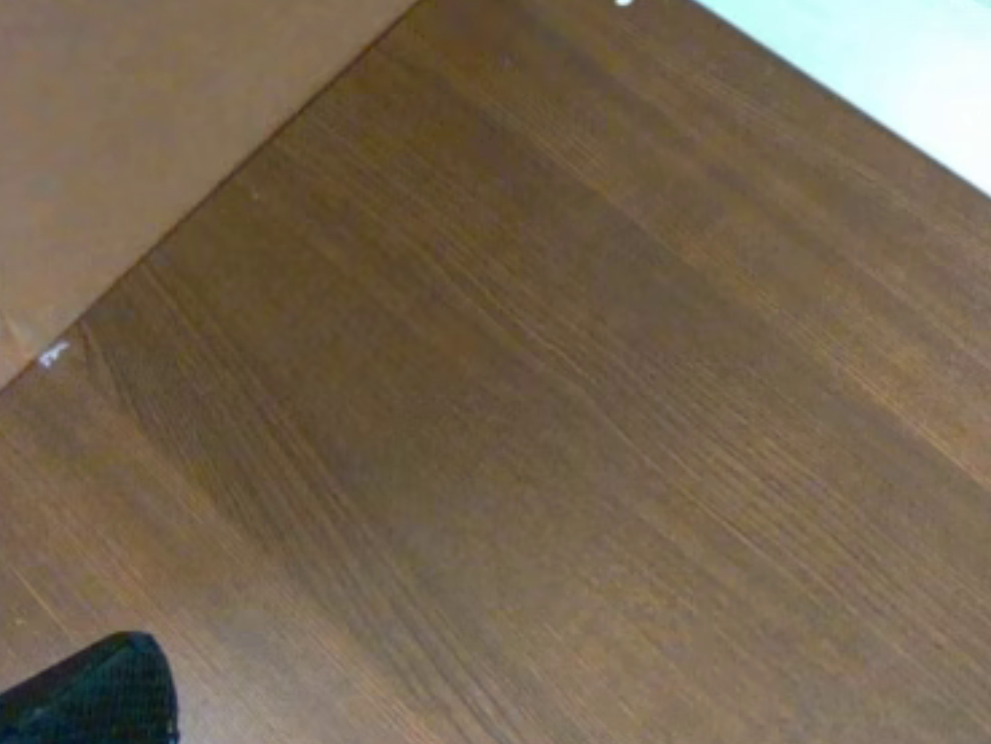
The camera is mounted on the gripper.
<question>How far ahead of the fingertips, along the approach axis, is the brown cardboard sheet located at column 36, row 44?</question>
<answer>34.5 centimeters from the fingertips.</answer>
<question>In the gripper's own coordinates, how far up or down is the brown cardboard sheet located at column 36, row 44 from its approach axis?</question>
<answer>Move 3.1 centimeters up.</answer>
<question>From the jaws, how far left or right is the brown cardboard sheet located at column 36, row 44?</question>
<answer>It's 26.1 centimeters to the left.</answer>
